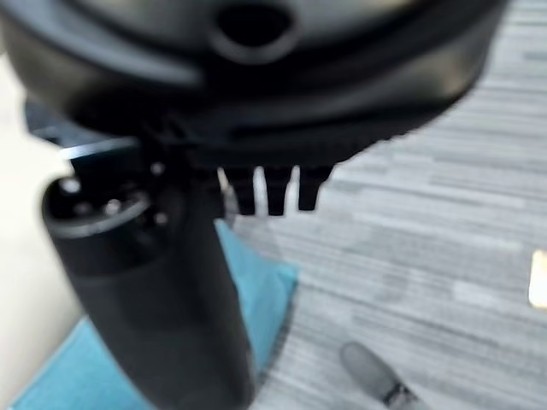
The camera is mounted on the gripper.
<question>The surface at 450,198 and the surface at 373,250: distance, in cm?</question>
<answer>Looks like 27.1 cm.</answer>
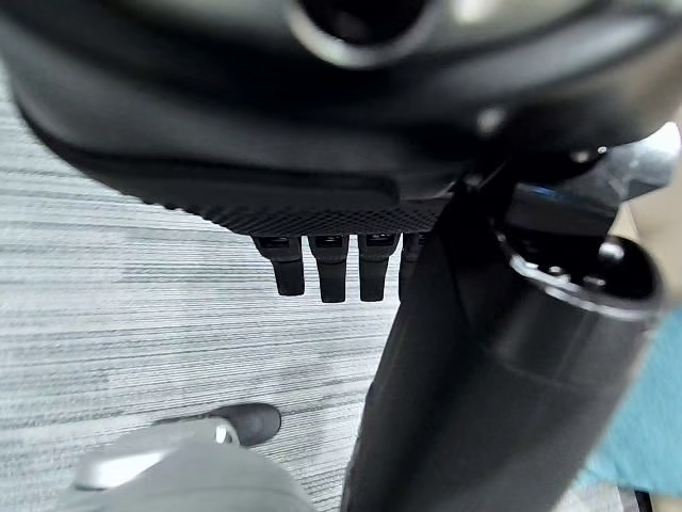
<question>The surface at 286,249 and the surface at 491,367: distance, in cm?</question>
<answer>Looks like 11.1 cm.</answer>
